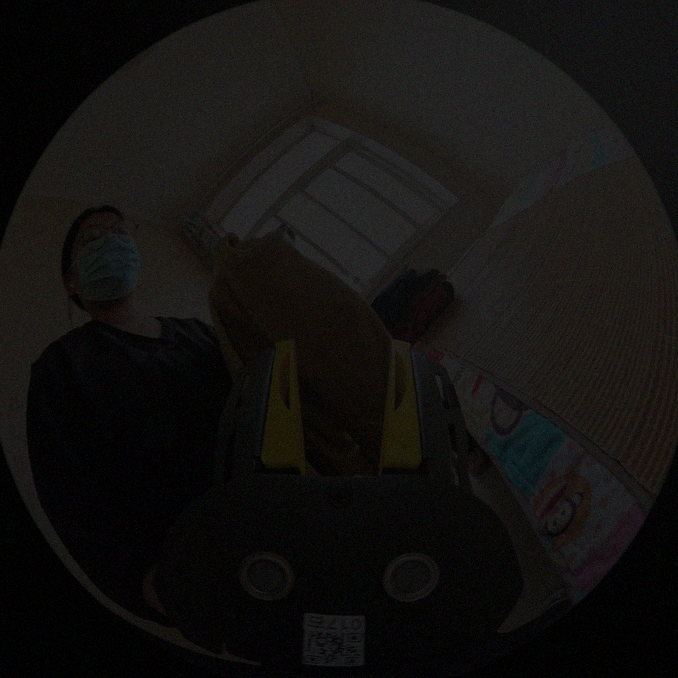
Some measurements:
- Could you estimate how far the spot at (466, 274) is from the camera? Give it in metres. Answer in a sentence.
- The depth is 0.811 meters.
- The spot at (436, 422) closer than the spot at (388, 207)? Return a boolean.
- True
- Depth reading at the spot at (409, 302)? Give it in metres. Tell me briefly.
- Approximately 0.796 meters.
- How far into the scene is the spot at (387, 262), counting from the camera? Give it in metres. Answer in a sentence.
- The spot at (387, 262) sits about 1.710 meters away.
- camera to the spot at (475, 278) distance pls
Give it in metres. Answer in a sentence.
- The spot at (475, 278) sits about 0.678 meters away.
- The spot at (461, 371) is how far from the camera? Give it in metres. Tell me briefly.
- About 0.403 meters.
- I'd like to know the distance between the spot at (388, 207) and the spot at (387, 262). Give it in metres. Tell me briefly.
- 0.593 meters
